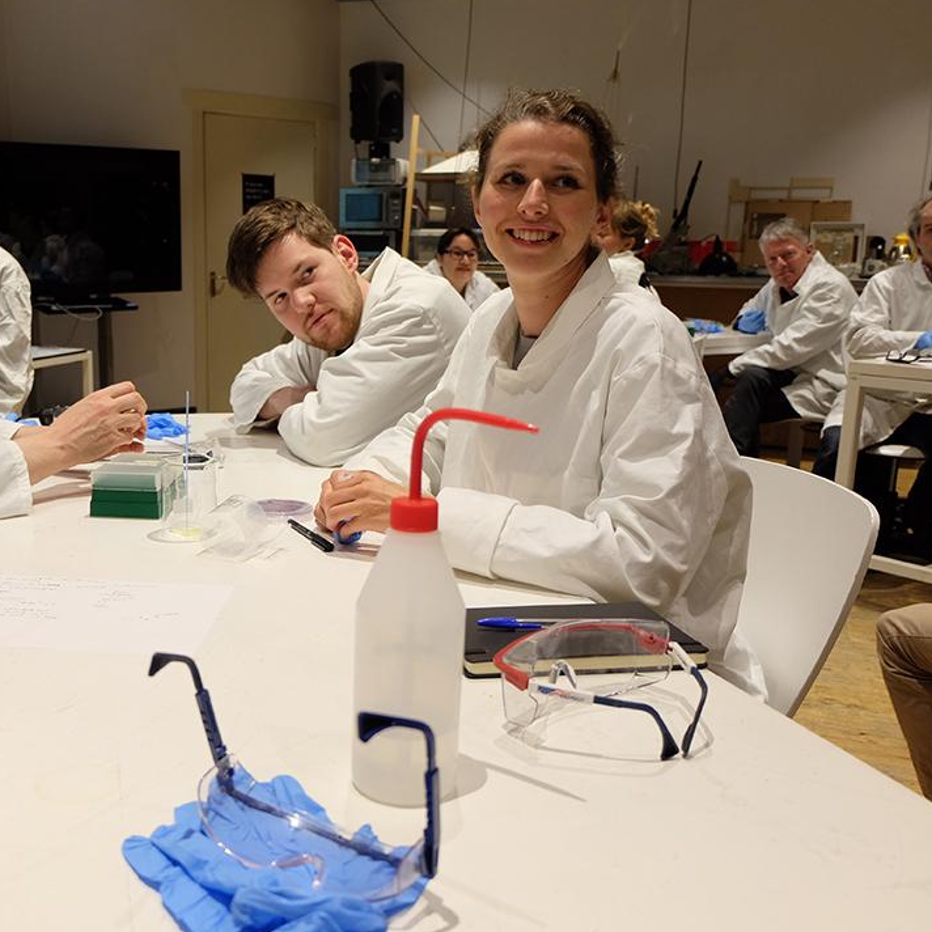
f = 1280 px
Prompt: Where along the depth axis is the small plastic container located at x=135, y=486, counting from the camera in cm? Roughly is fine. Just the number.
Response: 144

Prompt: Where along the depth axis is the white plastic squeeze bottle located at x=412, y=643, counting from the camera in cm? Roughly is fine. Just the number.
Response: 82

Prompt: Where along the depth axis is the spot at pixel x=899, y=826, counting from the camera in cm? Roughly is fine. Just the number.
Response: 84

Prompt: Where along the depth axis is the spot at pixel x=360, y=381, counting from the camera in cm? Roughly is fine. Just the number.
Response: 179

